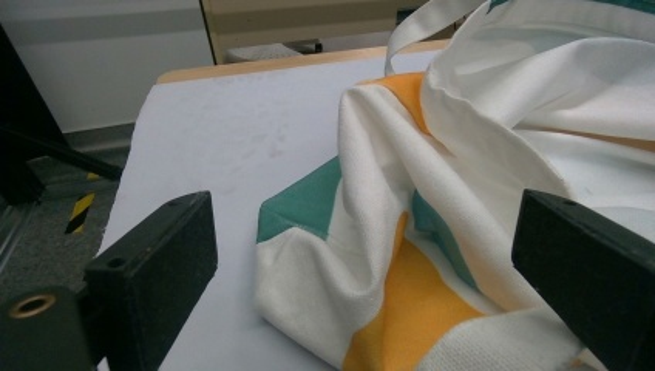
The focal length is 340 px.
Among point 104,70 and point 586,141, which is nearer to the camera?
point 586,141

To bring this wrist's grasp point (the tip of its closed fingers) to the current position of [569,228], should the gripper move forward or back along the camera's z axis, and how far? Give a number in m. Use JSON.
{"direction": "back", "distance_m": 0.038}

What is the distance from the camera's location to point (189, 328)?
0.165 meters

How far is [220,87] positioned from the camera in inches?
14.93

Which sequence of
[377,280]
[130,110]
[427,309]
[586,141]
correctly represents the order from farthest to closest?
[130,110]
[586,141]
[427,309]
[377,280]

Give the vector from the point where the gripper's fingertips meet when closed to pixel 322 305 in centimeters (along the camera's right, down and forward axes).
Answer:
(-1.2, 4.4, 3.1)

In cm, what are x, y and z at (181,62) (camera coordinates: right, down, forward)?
(-56.2, -47.2, 128.0)

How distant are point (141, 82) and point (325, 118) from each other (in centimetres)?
123.8

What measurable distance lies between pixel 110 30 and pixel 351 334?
140.4cm

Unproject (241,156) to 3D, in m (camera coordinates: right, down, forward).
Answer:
(-0.071, -0.024, 0.276)

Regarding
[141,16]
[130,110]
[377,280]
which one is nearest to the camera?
[377,280]

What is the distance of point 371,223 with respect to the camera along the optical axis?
0.140 meters

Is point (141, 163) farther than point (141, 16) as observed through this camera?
No

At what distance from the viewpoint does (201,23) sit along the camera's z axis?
1.224 m

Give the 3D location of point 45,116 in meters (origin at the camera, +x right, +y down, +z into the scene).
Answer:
(-0.896, -0.218, 1.054)

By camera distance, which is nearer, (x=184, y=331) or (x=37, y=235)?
(x=184, y=331)

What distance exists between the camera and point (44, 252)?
971 millimetres

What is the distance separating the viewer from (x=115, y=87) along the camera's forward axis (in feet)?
4.135

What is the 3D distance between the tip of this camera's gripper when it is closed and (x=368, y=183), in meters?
0.040

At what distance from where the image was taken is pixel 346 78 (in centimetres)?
39.5

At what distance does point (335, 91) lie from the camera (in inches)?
14.42

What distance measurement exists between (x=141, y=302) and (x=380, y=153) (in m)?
0.126

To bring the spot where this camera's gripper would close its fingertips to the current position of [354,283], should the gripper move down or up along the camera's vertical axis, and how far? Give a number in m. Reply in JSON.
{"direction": "down", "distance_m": 0.032}

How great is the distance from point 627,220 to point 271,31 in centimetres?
136.9

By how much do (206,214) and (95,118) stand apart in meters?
1.531

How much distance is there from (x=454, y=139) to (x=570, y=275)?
4.44 inches

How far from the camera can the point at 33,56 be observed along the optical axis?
1.128 meters
